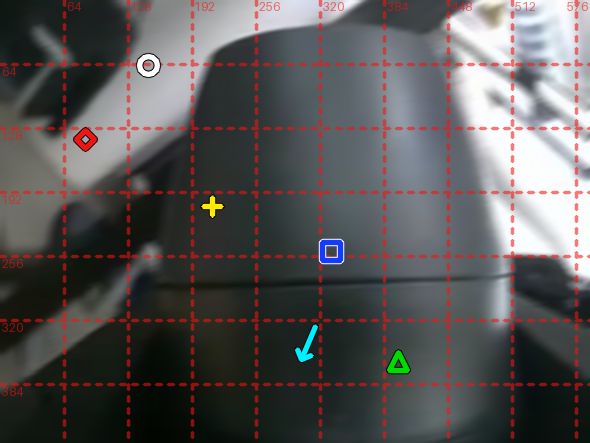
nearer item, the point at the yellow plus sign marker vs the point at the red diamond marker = the point at the yellow plus sign marker
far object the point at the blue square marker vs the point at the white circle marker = the point at the white circle marker
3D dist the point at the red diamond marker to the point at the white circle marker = 61 centimetres
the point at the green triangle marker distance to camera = 8 centimetres
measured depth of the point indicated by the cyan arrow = 8 centimetres
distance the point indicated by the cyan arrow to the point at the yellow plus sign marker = 2 centimetres
